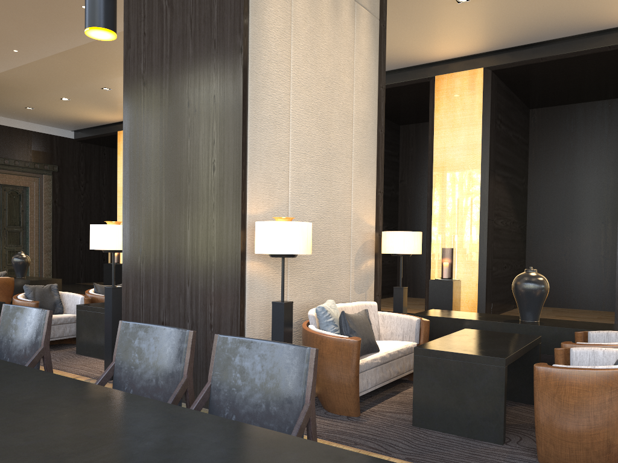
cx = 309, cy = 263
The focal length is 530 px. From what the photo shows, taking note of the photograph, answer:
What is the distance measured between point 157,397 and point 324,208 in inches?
104

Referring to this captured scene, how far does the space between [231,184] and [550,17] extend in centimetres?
610

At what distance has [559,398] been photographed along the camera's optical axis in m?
2.74

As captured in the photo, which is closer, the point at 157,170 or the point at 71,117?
the point at 157,170

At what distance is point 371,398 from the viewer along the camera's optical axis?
13.4ft

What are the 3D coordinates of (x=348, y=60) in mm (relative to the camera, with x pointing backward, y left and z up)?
(-4733, -350, 1796)

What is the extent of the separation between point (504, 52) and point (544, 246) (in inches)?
168

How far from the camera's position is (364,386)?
384 centimetres

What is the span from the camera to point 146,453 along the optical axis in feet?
3.84

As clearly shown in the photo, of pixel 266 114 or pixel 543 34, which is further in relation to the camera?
pixel 543 34

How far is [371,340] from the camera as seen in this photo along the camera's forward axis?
405cm

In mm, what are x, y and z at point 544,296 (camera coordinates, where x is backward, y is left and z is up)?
(-4724, -2084, -294)

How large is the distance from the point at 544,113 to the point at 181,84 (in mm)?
9368

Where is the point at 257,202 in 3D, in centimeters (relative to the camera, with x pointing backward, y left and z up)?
(-376, 36, 42)

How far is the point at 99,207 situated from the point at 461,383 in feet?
49.0

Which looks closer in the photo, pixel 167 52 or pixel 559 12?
pixel 167 52

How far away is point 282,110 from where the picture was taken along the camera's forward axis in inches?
156

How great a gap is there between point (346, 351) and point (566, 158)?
361 inches

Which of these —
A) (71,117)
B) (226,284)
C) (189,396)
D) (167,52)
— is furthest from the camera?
(71,117)

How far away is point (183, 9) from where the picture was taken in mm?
3863

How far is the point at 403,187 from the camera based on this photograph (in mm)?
12815

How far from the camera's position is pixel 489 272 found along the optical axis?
9.07m

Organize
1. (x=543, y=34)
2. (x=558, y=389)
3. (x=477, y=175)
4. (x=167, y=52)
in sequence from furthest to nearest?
(x=477, y=175) → (x=543, y=34) → (x=167, y=52) → (x=558, y=389)
